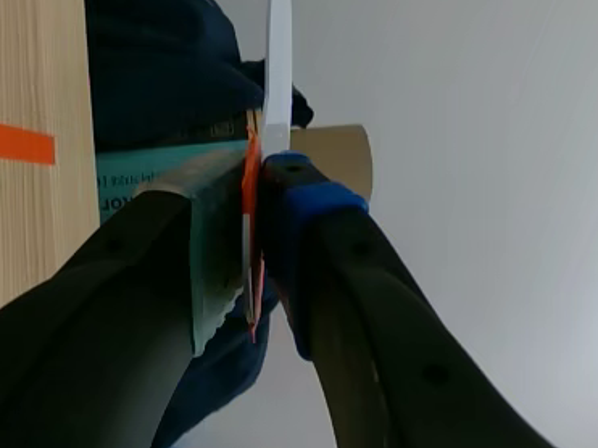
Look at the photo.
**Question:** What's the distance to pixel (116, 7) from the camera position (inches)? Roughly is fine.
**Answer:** 22 in

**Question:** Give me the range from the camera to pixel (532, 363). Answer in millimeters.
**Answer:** 1587 mm

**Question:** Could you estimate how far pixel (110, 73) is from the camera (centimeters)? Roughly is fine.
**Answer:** 51 cm

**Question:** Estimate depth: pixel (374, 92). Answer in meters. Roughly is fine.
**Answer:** 1.01 m

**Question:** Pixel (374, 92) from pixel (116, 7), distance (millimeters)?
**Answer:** 538 mm

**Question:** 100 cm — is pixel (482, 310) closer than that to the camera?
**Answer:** No

